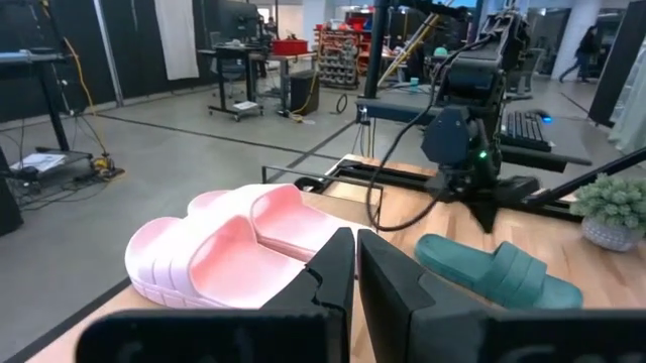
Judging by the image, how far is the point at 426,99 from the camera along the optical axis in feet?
4.252

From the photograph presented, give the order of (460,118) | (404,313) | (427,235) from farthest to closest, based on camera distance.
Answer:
(427,235) > (460,118) > (404,313)

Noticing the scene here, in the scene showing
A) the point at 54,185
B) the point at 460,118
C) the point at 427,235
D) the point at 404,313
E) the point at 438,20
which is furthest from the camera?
the point at 54,185

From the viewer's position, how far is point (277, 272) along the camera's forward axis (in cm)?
32.6

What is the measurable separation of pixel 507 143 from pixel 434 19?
0.616m

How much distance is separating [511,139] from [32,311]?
93.66 inches

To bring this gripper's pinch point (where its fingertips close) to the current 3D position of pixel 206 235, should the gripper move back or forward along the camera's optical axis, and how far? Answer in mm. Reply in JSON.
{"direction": "forward", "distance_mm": 202}

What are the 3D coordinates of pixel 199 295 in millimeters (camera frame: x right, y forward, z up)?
(-112, 286, -97)

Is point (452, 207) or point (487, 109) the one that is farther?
point (452, 207)

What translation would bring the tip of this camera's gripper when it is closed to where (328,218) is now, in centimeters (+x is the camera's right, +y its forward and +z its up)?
(-0.7, 30.7, -2.3)

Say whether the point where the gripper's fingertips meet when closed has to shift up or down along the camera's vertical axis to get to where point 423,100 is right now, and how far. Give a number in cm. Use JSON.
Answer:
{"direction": "up", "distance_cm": 35.2}

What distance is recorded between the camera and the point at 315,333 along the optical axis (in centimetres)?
3.5

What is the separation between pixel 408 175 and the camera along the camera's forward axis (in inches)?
37.43

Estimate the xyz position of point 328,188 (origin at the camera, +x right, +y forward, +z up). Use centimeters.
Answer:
(0.6, 84.8, -0.7)

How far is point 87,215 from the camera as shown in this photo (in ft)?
8.434

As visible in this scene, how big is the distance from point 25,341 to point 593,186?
2.289 metres

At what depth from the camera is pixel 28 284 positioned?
1885 millimetres

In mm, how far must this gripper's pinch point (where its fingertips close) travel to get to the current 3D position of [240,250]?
271

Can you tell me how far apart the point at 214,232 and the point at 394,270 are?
274mm

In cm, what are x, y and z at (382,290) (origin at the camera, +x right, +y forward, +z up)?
(1.3, 7.4, -2.4)

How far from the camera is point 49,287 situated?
186.0cm

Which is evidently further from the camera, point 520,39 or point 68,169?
point 68,169

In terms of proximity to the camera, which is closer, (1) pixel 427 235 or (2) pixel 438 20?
(1) pixel 427 235

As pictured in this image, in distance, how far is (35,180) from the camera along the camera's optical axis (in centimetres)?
287.4

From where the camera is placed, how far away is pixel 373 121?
1.425m

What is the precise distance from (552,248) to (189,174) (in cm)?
315.8

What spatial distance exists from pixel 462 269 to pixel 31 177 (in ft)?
12.009
